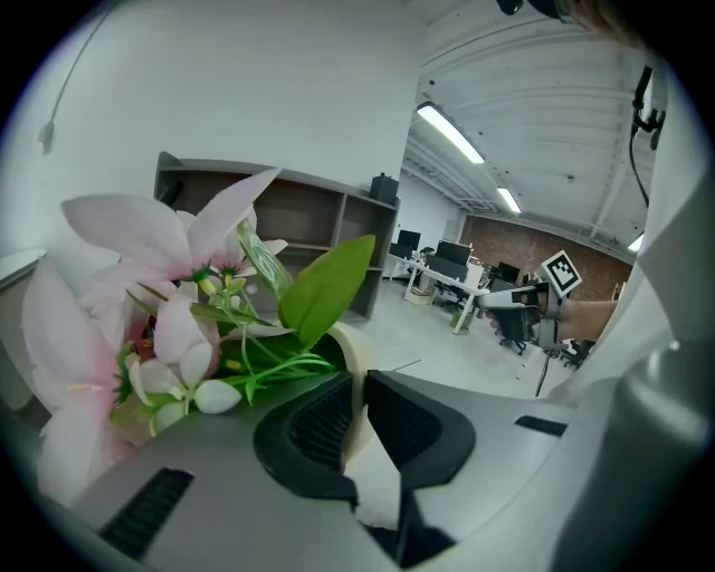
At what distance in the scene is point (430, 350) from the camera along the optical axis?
6.087ft

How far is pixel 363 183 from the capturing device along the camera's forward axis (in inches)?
27.95

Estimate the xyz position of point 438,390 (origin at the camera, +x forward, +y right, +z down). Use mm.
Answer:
(75, 42, 54)

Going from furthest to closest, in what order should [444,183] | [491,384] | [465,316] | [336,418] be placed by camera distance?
[444,183]
[465,316]
[491,384]
[336,418]

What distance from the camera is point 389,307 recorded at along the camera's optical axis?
2.72 meters

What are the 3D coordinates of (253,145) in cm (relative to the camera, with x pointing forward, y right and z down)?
(45.3, -38.9, -52.3)

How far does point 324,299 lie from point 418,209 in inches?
173.09

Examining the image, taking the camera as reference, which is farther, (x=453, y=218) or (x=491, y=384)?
(x=453, y=218)

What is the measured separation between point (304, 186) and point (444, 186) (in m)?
4.27

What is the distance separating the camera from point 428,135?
1.91m

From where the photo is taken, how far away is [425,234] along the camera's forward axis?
13.577 ft

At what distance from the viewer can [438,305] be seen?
3.23 metres

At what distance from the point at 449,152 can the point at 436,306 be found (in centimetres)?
279.5

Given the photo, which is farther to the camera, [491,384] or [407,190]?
[407,190]

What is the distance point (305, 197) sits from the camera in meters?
0.61

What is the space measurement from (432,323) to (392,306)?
27.86 inches

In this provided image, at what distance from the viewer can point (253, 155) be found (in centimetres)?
46.9
